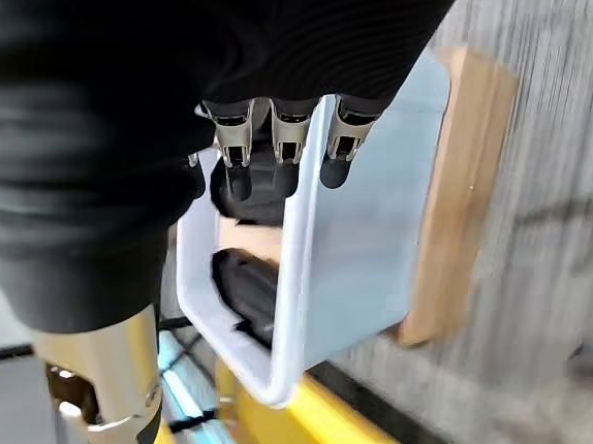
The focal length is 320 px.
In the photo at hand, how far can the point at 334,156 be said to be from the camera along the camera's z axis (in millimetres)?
151

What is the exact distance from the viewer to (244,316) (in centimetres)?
49.7

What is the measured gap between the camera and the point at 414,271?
483 millimetres

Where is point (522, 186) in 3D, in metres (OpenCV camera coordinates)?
(0.305, -0.047, 0.474)

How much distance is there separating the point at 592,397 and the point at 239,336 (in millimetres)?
482

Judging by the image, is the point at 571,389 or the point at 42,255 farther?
the point at 571,389

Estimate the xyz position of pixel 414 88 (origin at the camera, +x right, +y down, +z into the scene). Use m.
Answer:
(0.130, -0.147, 0.386)

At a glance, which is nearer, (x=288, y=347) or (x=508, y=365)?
(x=288, y=347)

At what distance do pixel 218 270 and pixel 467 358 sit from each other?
0.436 m

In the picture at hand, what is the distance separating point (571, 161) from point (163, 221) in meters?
0.528

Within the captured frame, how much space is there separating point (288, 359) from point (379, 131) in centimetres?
25.7

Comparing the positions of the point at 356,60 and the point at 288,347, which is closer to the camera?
the point at 356,60

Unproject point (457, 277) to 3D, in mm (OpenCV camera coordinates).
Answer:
(249, 87, 526)

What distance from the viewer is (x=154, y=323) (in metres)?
0.070

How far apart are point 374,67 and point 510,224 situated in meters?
0.495

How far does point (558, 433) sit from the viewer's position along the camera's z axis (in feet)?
1.552

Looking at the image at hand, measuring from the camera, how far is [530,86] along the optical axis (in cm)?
45.3

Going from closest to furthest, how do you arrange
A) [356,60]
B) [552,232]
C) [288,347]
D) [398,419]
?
[356,60] → [288,347] → [552,232] → [398,419]

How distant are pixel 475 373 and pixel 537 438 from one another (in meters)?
0.114

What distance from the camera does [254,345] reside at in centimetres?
44.4

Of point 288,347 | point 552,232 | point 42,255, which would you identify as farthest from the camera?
point 552,232

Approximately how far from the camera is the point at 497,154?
1.596 feet

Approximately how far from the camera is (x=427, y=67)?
0.398m
